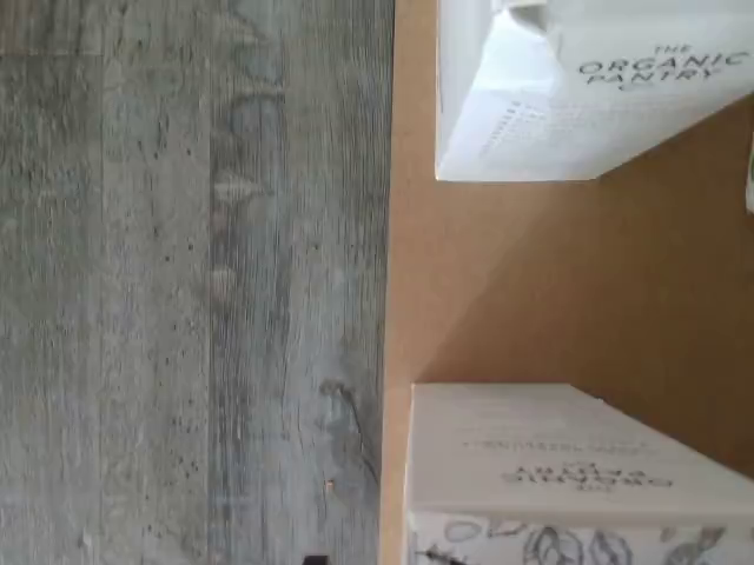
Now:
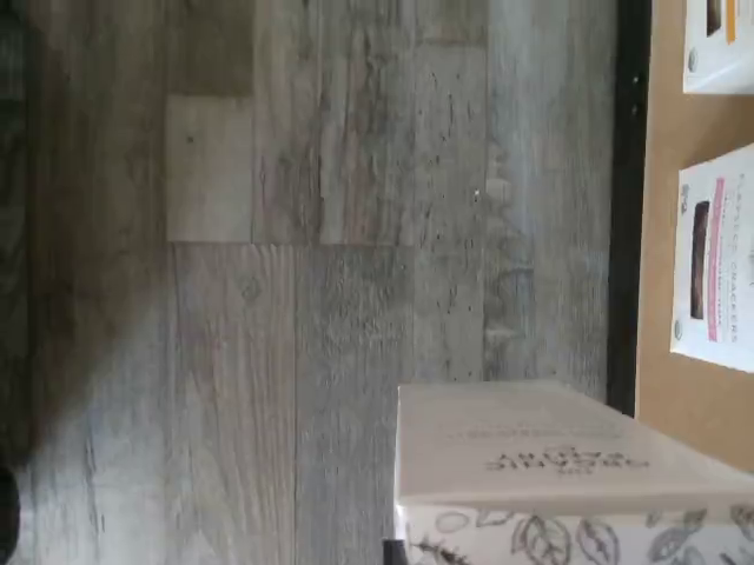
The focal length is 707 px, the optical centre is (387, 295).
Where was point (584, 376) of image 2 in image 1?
[362, 252]
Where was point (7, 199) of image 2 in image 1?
out of view
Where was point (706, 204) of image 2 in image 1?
out of view
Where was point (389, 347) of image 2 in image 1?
[67, 208]
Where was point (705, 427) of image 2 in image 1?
[495, 300]
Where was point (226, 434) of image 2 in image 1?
out of view
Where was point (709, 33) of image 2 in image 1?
out of view
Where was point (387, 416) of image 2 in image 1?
[65, 310]
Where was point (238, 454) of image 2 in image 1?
out of view
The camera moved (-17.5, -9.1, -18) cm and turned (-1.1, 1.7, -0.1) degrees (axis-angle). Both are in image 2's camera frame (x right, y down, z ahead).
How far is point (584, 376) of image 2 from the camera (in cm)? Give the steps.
Same point in image 1: (362, 252)
Lens distortion: small
Without the rotation = (362, 252) rotated by (1.1, -1.7, 0.1) degrees = (341, 238)
Disparity in x = 341 - 584 = -243 px
Pixels from centre = 341 - 387 = -46 px
Depth = (focal length · move right - pixels from centre · move ahead) / disparity = (707 · (-17.5) - (-46) · (-18)) / (-243) = (-12372.5 - 828) / (-243) = -13200.5 / (-243) = 54.3 cm
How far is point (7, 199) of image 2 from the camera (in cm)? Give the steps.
Same point in image 1: out of view, so can't triangulate
Depth by eye ≈ 52.4 cm
